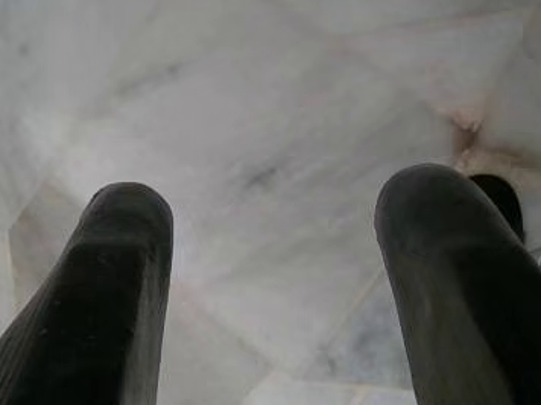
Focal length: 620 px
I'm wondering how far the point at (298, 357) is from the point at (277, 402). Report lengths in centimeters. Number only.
5.4
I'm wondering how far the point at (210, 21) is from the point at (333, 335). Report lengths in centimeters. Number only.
35.5
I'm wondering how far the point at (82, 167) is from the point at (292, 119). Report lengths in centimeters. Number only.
24.3
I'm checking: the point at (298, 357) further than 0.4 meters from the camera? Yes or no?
yes
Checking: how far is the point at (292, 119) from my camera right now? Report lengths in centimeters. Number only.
64.5
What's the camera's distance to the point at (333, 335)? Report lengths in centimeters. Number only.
64.3
